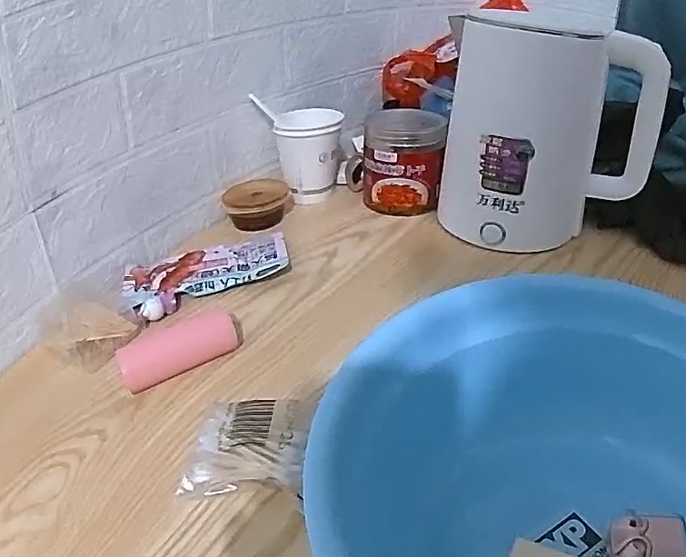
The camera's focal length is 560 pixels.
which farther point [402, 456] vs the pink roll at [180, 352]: The pink roll at [180, 352]
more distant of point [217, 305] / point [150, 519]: Point [217, 305]
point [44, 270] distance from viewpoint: 43.6 cm
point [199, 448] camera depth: 31.3 cm
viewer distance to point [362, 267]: 49.4 cm
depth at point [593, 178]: 48.8 cm
